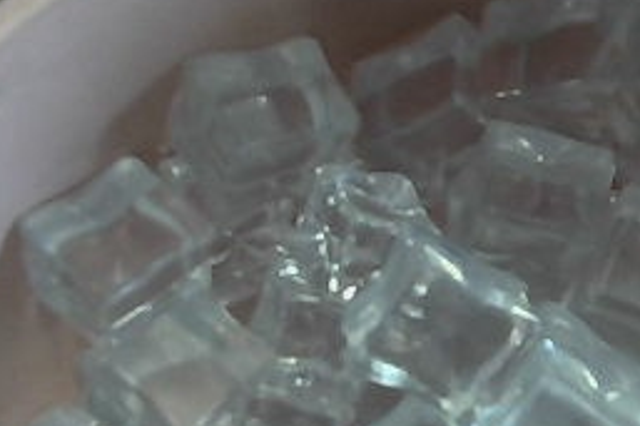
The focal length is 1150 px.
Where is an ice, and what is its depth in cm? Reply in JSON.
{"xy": [125, 237], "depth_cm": 19.3}
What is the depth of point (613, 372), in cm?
18.3
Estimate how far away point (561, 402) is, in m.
0.162
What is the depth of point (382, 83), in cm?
19.8
